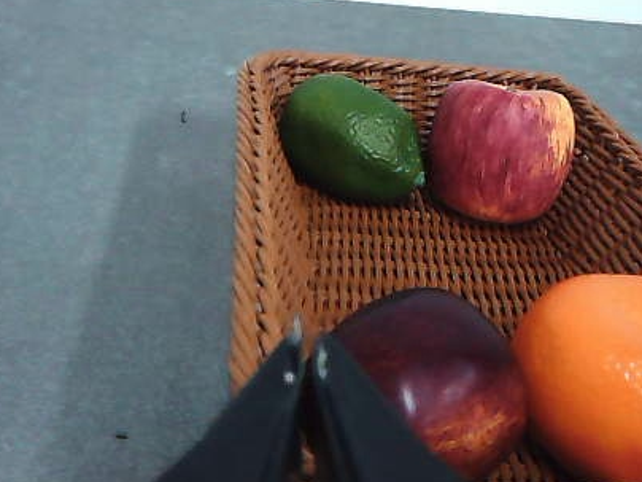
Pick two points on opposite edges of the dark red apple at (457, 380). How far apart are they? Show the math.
Real size ≈ 5.5 cm
Opposite edges: (387, 298), (512, 446)
Apparent size = √((512 - 387)² + (446 - 298)²) = 194 px
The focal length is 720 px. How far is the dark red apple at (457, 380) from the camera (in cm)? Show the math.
Distance = focal length × real size / apparent size = 720 × 5.5 / 194 = 20.4 cm
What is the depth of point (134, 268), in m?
0.33
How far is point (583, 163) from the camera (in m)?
0.38
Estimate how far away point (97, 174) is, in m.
0.40
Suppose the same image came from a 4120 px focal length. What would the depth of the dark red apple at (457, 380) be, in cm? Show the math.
Distance = focal length × real size / apparent size = 4120 × 5.5 / 194 = 116.8 cm
